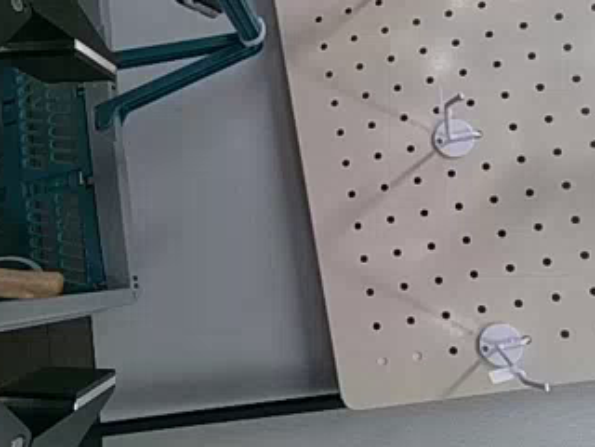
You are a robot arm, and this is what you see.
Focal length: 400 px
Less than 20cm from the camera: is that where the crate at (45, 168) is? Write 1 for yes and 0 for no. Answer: 0
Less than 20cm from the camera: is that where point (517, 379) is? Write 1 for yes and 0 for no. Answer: 0
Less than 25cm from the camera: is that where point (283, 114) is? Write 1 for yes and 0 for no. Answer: 0
